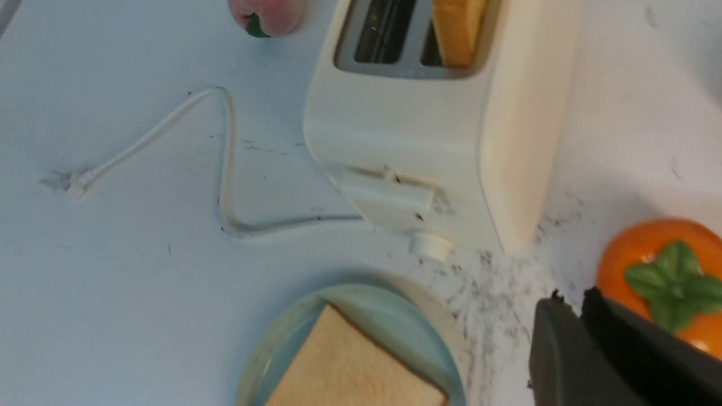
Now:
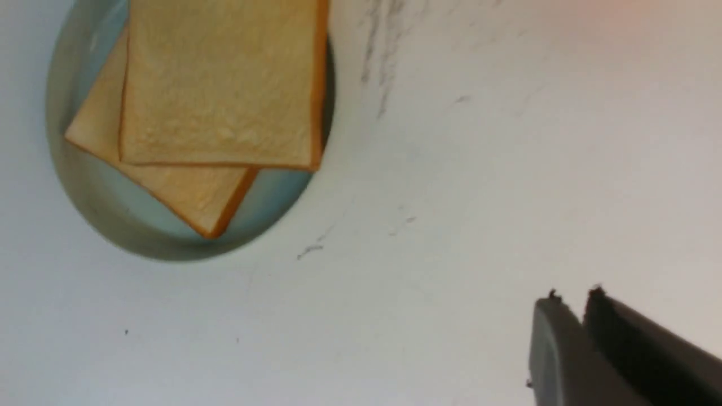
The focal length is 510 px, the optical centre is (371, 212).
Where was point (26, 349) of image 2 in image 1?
out of view
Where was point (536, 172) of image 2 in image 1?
out of view
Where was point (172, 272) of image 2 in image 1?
out of view
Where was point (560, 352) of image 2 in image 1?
on the gripper
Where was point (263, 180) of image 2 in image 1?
out of view
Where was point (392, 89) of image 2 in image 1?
out of view
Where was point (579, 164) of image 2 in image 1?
out of view
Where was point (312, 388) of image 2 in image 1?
out of view
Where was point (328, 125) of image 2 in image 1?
out of view
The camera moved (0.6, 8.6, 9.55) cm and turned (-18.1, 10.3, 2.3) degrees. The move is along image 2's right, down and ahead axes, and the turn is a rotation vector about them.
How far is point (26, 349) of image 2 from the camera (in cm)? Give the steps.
In image 1: out of view, so can't triangulate
Depth by eye ≈ 34.6 cm
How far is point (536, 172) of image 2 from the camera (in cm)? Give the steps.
In image 1: out of view, so can't triangulate
Depth by eye ≈ 28.2 cm
